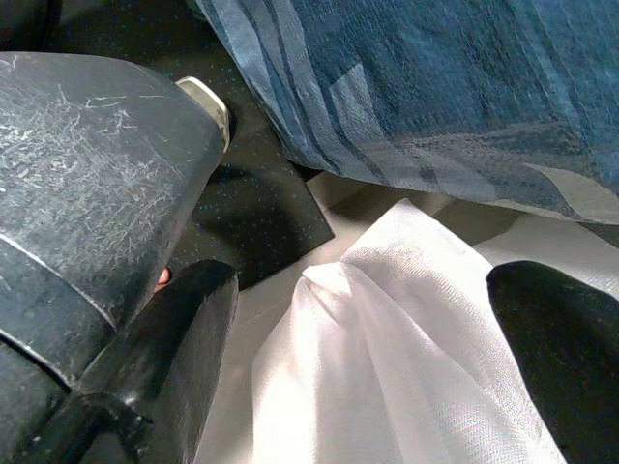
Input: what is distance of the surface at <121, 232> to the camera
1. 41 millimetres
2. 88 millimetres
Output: 2. 88 millimetres
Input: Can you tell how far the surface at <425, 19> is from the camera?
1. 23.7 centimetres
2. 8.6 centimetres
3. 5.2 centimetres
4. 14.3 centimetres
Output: 4. 14.3 centimetres
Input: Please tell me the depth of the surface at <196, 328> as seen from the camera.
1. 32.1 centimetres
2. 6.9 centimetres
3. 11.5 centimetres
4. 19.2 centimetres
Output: 2. 6.9 centimetres
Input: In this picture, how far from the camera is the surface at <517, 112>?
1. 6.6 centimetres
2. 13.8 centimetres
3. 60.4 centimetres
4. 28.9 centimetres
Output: 2. 13.8 centimetres
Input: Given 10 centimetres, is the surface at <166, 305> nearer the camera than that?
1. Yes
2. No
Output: 1. Yes
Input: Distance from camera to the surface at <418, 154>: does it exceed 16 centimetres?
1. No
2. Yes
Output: 2. Yes
